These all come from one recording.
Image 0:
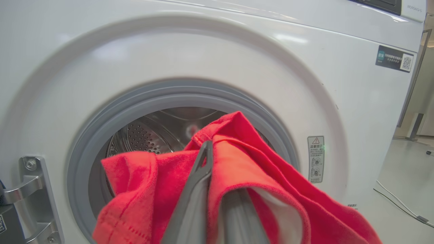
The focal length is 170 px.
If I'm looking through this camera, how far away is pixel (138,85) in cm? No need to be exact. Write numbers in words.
Eighteen centimetres

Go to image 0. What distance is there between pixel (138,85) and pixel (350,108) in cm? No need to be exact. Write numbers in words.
Twenty-six centimetres

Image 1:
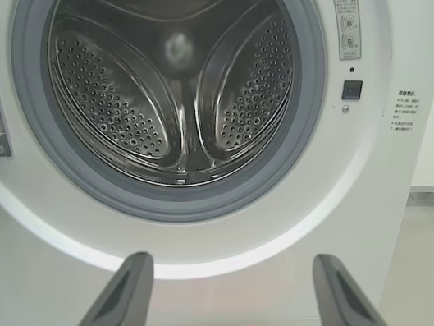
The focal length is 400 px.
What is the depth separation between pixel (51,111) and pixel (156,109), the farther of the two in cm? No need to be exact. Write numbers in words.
Eight centimetres

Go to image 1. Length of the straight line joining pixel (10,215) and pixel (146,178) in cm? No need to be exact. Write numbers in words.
Sixteen centimetres

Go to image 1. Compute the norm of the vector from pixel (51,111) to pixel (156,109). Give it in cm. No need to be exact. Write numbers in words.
Thirteen centimetres

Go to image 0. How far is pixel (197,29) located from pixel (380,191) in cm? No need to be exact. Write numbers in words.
One hundred sixty-six centimetres

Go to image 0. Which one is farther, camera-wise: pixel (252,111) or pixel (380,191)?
Pixel (380,191)

